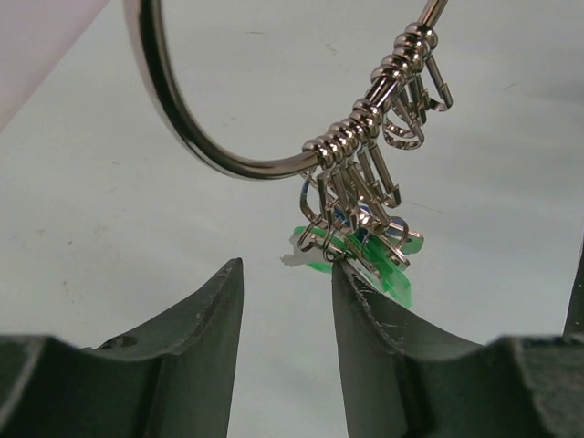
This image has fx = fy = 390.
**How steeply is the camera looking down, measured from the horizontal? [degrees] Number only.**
59

